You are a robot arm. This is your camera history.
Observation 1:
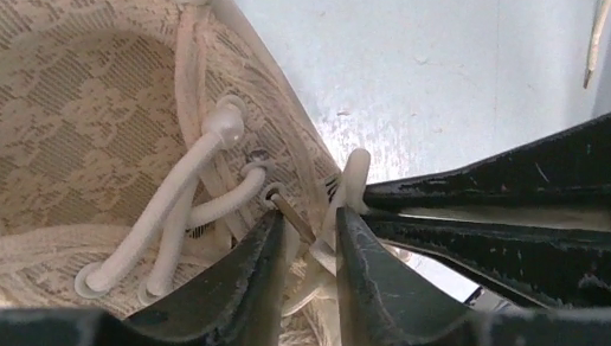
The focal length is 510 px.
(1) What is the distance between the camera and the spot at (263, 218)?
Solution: 13.6 cm, roughly.
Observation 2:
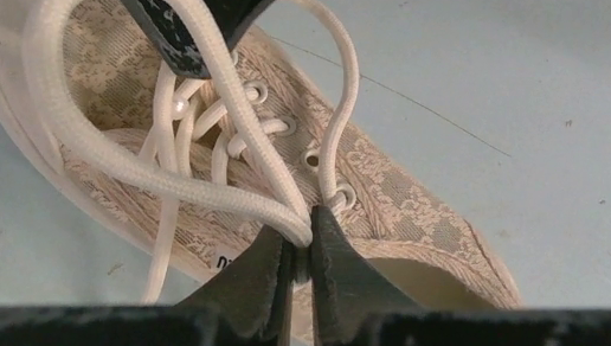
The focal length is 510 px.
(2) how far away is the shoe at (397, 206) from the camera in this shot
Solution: I'd estimate 17.2 cm.
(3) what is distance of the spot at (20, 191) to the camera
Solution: Close to 21.4 cm.
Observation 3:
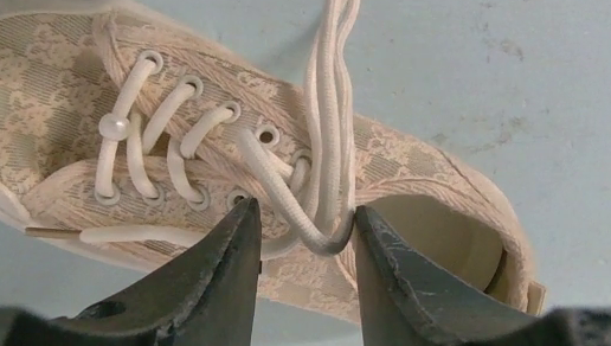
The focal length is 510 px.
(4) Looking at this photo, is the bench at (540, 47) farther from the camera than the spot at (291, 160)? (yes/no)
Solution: yes
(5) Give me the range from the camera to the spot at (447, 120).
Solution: Somewhere near 24.4 cm.
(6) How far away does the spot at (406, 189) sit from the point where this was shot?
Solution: Close to 16.7 cm.
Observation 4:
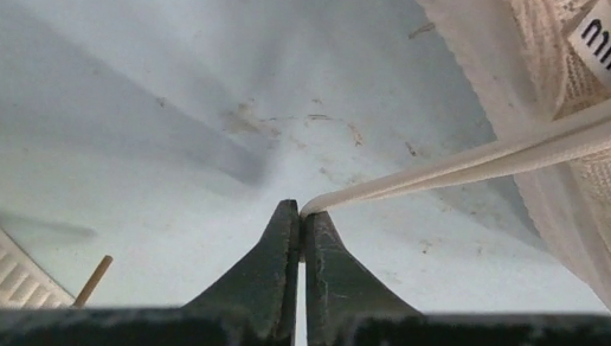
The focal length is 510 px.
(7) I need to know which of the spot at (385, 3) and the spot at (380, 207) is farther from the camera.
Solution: That would be the spot at (380, 207).
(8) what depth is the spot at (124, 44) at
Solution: It's about 13.7 cm away.
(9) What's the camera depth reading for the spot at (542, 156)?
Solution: The camera is 9.9 cm from the spot at (542, 156).
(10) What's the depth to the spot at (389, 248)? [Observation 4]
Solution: The spot at (389, 248) sits about 18.0 cm away.
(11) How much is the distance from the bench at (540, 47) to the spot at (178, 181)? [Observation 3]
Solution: My estimate is 18.9 cm.
